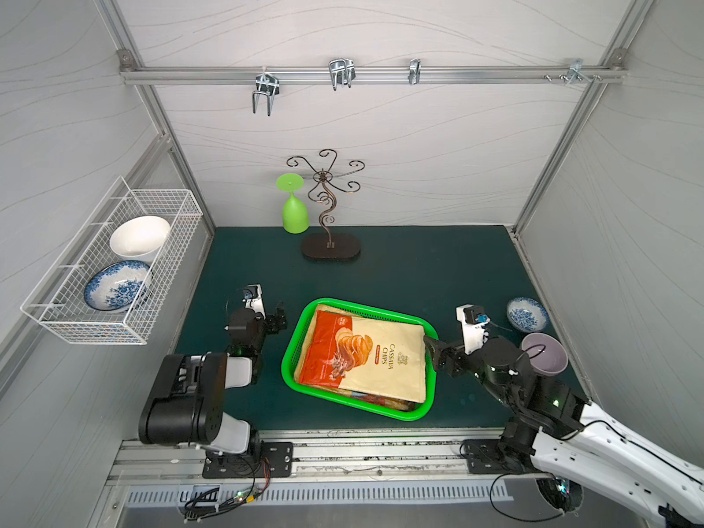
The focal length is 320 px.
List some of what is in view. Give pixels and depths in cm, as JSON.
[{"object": "brown Kettle chips bag", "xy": [389, 403], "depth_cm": 78.8}, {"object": "green plastic wine glass", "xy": [298, 223], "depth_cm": 98.8}, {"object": "small blue patterned bowl", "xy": [528, 314], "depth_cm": 99.3}, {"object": "aluminium base rail", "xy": [381, 466], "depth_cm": 74.3}, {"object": "dark metal ornament stand", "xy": [316, 247], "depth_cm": 117.1}]
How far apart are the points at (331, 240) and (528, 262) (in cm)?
75.0
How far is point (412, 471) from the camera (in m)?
0.742
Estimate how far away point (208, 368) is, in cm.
48.4
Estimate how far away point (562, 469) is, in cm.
59.7
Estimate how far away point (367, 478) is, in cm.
73.3
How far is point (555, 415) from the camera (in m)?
0.505
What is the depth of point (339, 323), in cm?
83.9
